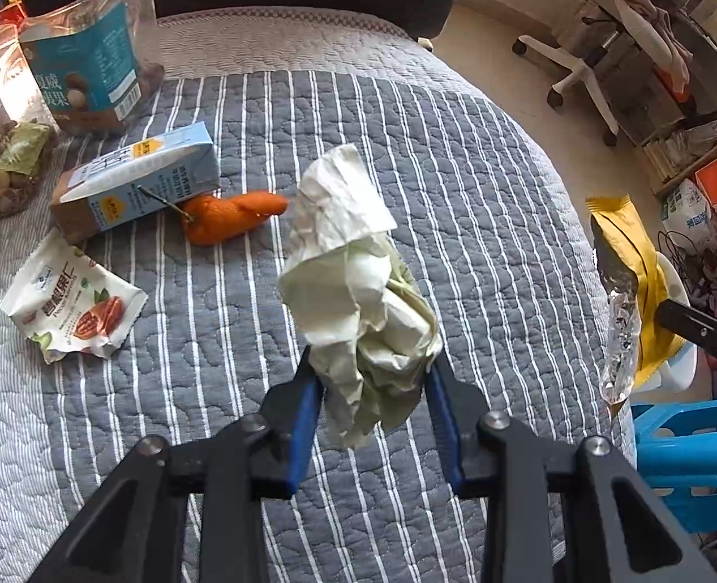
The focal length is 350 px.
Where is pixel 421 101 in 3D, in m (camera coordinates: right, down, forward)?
(0.065, -0.197, 0.320)

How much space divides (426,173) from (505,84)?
93.8 cm

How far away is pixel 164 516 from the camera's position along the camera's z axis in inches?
2.05

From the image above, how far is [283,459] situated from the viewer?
70mm

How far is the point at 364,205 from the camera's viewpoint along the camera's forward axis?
10.3 cm

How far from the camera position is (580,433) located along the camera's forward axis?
10.05 inches

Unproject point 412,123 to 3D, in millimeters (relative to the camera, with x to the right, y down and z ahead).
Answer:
(52, -163, 308)

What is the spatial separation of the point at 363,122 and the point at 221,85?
14.0 centimetres

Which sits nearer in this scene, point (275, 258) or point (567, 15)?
point (275, 258)

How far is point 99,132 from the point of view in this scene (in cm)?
21.1

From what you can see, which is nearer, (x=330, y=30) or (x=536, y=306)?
(x=536, y=306)

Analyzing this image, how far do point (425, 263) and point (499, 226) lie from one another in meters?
0.096

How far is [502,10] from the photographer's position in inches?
44.28

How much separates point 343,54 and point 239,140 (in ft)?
0.550

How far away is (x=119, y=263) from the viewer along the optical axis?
201 mm

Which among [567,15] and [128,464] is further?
[567,15]

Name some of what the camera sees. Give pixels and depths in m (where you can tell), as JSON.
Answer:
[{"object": "blue carton", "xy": [145, 185], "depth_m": 0.181}, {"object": "striped quilt", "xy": [473, 185], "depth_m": 0.310}, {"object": "wrapper", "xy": [629, 276], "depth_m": 0.152}, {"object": "orange peel", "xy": [230, 216], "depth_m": 0.212}, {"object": "white nut packet", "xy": [72, 304]}, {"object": "office chair", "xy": [622, 26]}]

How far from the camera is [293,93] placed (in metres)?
0.276
